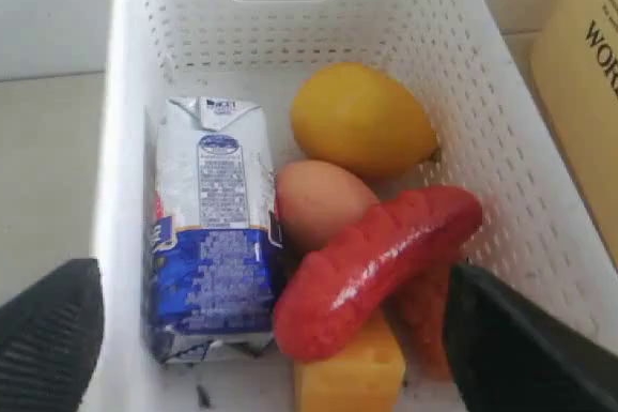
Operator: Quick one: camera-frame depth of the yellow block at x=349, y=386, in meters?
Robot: Approximately 0.168 meters.
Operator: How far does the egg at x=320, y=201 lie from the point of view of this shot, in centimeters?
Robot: I'd estimate 21.4 centimeters.
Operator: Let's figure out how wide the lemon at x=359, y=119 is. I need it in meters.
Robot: About 0.068 meters, judging by the image.
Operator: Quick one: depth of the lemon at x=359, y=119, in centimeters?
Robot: Its depth is about 22.6 centimeters.
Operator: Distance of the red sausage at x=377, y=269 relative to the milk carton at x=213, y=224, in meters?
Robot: I get 0.060 meters.
